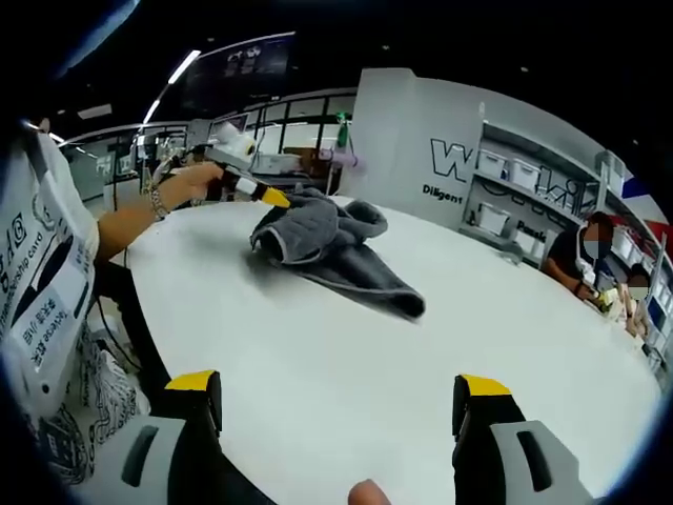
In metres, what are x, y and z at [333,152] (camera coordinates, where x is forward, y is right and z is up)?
(2.224, -0.046, 1.319)

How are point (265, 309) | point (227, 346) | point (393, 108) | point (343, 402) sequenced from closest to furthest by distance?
point (343, 402)
point (227, 346)
point (265, 309)
point (393, 108)

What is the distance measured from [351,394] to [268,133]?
5.27 meters

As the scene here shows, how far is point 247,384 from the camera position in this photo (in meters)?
0.15

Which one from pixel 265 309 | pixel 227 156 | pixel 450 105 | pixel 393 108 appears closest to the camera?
pixel 265 309

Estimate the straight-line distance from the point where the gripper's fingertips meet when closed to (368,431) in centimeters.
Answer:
6.6

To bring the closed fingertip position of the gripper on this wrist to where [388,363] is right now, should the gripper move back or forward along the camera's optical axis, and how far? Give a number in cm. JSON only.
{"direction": "forward", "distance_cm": 7.0}

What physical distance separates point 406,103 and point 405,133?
44.3 centimetres

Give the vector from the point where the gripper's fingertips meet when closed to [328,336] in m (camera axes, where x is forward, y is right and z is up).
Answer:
(0.095, -0.021, -0.013)

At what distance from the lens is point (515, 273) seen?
0.58 meters

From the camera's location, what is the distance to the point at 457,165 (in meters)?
2.12

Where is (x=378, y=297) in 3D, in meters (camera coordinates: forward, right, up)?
(0.302, 0.055, -0.038)

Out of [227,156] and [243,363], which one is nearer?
[243,363]

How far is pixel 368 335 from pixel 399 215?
34.72 inches

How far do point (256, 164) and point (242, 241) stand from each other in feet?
7.14

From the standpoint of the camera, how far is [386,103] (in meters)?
2.24

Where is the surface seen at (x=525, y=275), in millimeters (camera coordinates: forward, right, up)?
(592, 681, -18)

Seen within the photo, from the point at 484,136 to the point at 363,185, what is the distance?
1678mm

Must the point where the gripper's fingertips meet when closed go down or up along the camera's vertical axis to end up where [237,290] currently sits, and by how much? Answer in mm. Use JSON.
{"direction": "up", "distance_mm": 28}

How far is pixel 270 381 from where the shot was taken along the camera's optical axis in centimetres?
16.1

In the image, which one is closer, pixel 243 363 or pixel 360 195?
pixel 243 363

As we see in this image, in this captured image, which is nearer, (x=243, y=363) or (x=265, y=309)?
(x=243, y=363)

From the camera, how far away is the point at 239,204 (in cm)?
71.5

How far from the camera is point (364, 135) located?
2.50 metres

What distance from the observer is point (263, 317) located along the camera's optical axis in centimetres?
23.2

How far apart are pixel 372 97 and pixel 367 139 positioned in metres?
0.66

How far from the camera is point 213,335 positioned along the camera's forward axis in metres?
0.19
